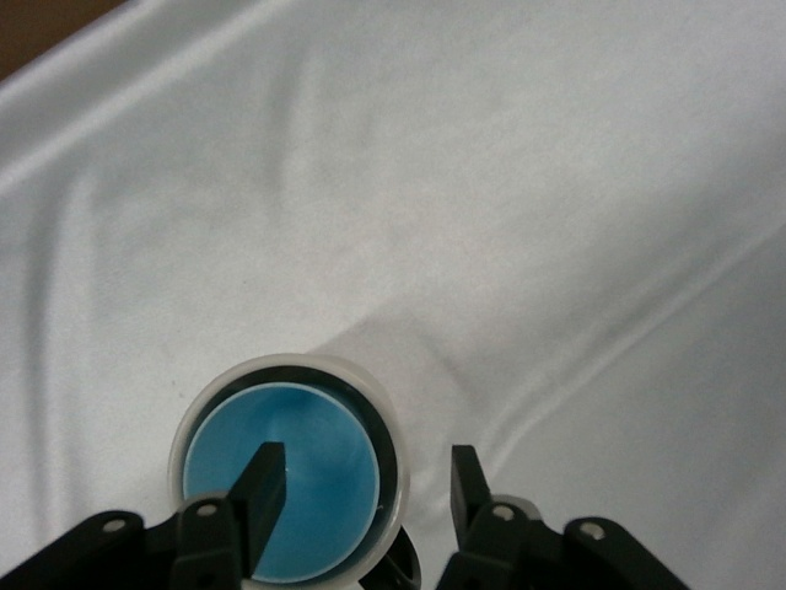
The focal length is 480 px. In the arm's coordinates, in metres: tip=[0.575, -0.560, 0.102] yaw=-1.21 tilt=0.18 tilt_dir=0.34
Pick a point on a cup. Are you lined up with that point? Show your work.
Cup: at (317, 405)
Going straight down, the gripper lands at: (370, 466)
Offset right in the picture ≈ -0.021 m
Offset up in the picture ≈ 0.023 m
Picture right, in the arm's axes = (cos(yaw), sin(yaw)) = (cos(-1.21), sin(-1.21)) = (0.353, -0.936)
Picture up, in the arm's axes = (-sin(yaw), cos(yaw)) = (0.936, 0.353)
Move = offset right × picture right + offset up × picture up = -0.021 × (0.353, -0.936) + 0.023 × (0.936, 0.353) = (0.014, 0.028) m
New position = tip + move = (0.575, -0.560) + (0.014, 0.028) = (0.589, -0.532) m
Length of the move = √(0.014² + 0.028²) = 0.031 m
Lined up (within 0.02 m)? 0.031 ≥ 0.02, so no
